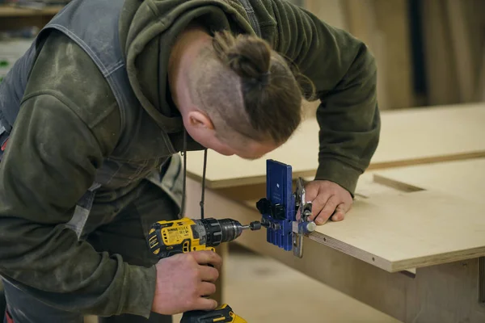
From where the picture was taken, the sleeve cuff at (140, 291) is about 190 centimetres away.
